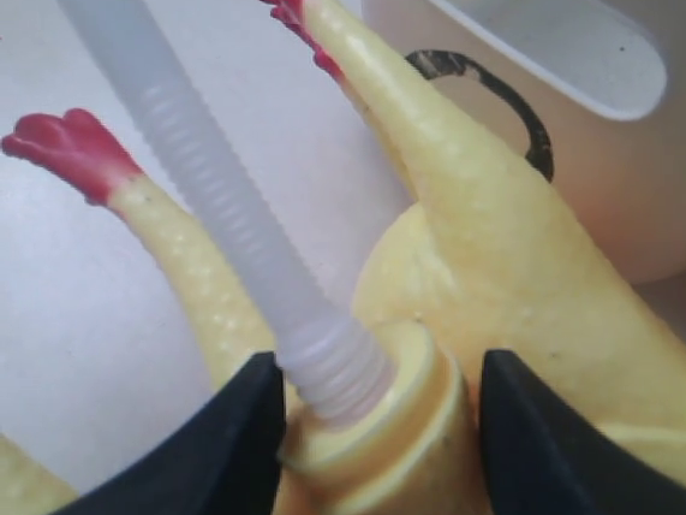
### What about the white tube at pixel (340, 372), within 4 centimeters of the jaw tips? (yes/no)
yes

